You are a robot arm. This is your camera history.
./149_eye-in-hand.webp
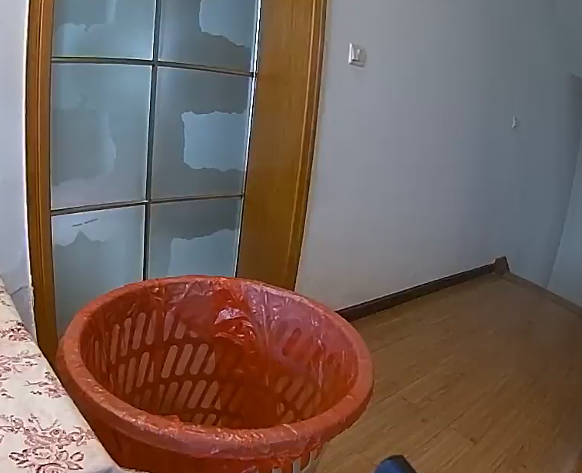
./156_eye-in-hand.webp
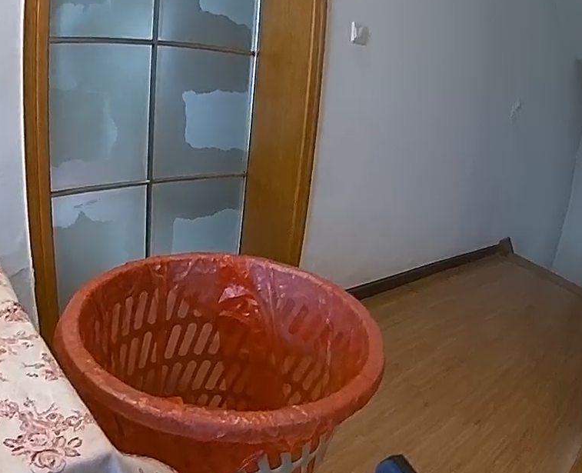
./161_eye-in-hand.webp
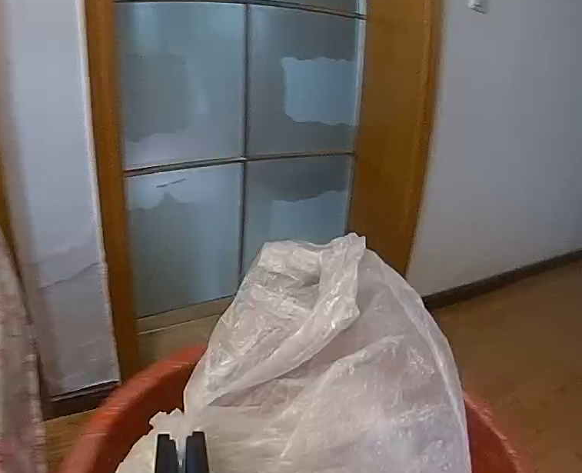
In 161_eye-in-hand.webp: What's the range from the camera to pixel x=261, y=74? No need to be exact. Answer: It's about 1.4 metres away.
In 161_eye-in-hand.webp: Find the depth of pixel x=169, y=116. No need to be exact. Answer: Roughly 1.3 metres.
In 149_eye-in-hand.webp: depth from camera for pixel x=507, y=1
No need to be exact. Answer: Roughly 2.8 metres from the viewpoint.
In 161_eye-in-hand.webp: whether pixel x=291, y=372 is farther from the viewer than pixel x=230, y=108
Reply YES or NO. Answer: NO.
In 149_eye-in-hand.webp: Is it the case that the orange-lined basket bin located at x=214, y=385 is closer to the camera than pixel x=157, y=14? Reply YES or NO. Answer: YES.
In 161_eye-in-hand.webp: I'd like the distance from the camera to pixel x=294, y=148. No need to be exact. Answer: I'd estimate 1.6 metres.
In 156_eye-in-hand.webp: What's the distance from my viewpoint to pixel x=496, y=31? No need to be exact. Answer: The camera is 2.7 metres from pixel x=496, y=31.
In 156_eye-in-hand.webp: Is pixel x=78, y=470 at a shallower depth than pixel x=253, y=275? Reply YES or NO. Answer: YES.
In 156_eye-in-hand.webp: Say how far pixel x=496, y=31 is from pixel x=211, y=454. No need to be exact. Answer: 3.2 metres or so.
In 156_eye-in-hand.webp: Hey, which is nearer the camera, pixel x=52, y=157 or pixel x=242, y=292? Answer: I'd say pixel x=242, y=292.
